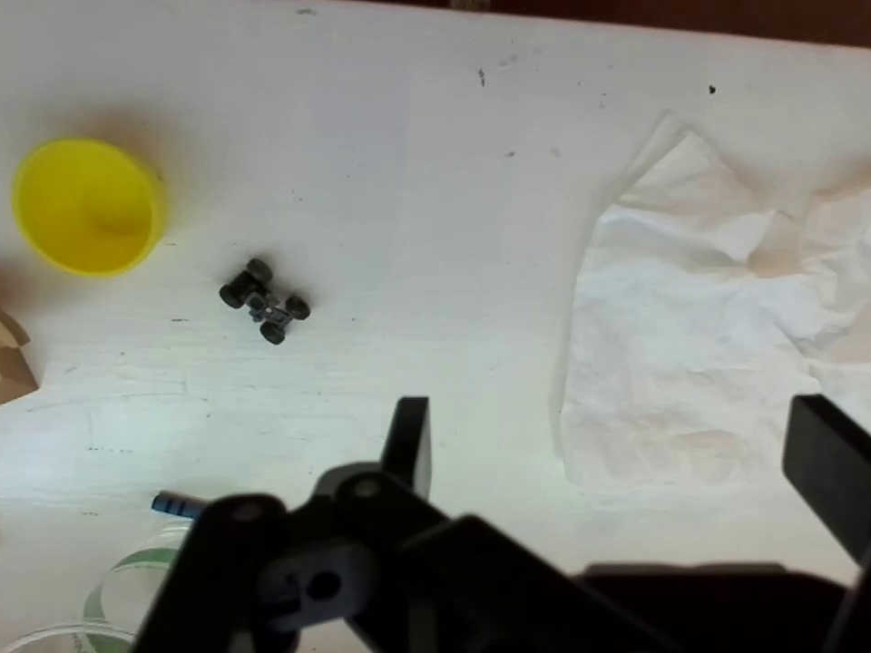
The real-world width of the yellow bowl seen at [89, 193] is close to 0.062 metres.
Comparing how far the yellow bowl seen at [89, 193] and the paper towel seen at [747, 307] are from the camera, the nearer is the yellow bowl.
